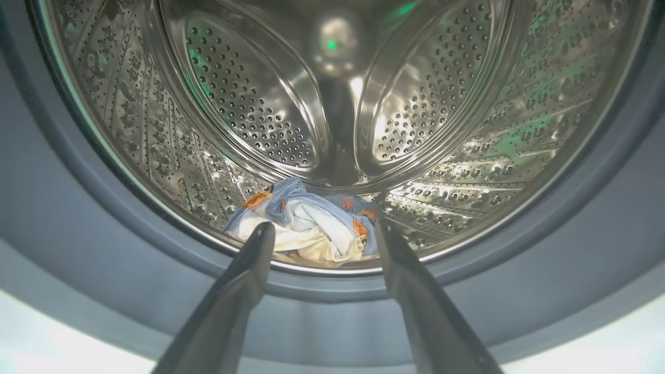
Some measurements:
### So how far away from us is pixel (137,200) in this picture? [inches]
That's 6.6 in.

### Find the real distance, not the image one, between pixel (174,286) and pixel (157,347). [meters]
The distance is about 0.034 m.

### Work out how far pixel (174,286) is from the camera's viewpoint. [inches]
It's about 6.1 in away.

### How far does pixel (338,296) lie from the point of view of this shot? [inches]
I'd say 7.4 in.

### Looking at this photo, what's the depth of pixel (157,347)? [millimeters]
Estimated at 131 mm.

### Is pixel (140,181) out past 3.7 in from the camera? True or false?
true

